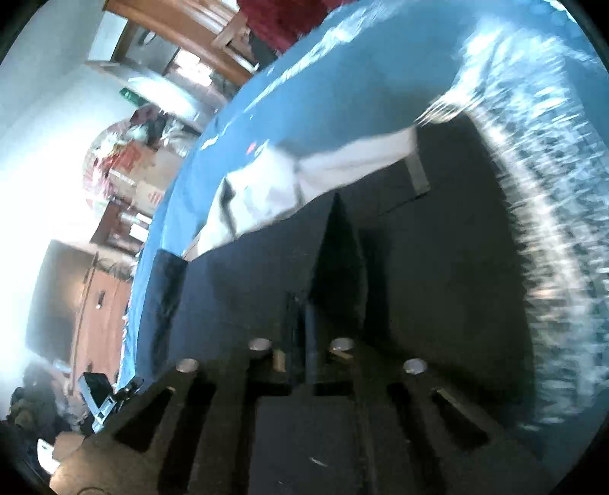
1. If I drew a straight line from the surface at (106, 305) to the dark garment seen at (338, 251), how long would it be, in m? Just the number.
1.459
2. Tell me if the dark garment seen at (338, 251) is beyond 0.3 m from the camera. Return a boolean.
false
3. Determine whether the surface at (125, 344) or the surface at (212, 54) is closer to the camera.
surface at (125, 344)
